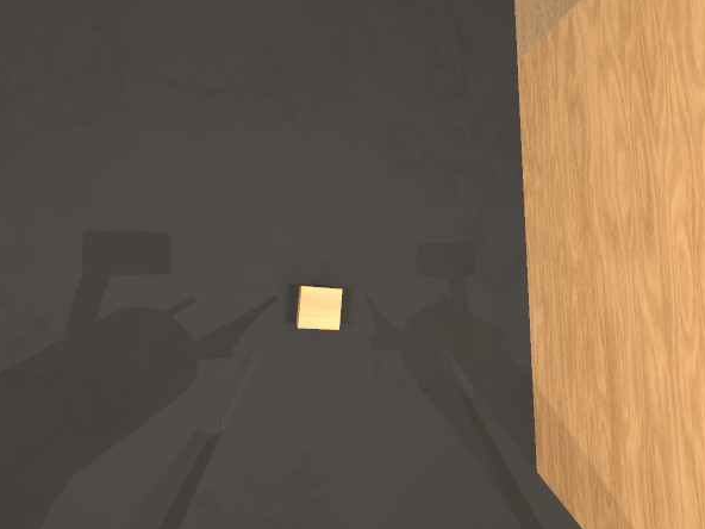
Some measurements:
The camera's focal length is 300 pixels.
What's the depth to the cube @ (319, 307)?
29.7 cm

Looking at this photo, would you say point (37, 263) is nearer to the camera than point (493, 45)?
yep

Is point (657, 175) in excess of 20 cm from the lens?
yep

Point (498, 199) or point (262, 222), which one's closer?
point (262, 222)

